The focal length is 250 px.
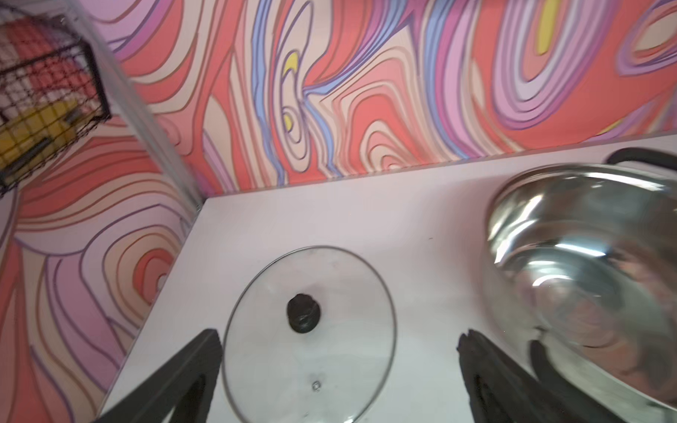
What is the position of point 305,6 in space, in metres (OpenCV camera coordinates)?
(-0.053, -0.308, 0.389)

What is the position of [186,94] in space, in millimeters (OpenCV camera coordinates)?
(-289, -209, 472)

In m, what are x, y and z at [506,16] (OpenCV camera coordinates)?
(0.279, -0.304, 0.402)

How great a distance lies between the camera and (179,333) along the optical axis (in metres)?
0.385

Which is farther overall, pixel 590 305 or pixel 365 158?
pixel 365 158

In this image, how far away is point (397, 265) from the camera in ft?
1.320

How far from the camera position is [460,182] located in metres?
0.507

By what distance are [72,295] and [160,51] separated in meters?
0.384

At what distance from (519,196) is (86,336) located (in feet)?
2.095

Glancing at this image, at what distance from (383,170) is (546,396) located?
1.797 ft

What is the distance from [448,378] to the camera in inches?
11.65

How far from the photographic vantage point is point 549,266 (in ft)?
1.149

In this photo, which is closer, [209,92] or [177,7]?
[177,7]

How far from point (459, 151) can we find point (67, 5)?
72.9cm

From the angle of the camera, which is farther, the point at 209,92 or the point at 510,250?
the point at 209,92

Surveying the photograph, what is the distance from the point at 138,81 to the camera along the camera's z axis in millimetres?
455

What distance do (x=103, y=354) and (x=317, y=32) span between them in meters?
0.589

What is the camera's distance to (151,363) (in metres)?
0.362

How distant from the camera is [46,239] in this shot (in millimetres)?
347

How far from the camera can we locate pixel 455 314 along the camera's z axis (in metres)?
0.341

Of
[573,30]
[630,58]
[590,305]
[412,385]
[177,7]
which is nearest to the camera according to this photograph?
[412,385]

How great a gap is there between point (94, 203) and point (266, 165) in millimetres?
298

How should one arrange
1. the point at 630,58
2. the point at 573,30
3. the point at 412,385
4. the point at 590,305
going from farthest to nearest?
the point at 630,58, the point at 573,30, the point at 590,305, the point at 412,385
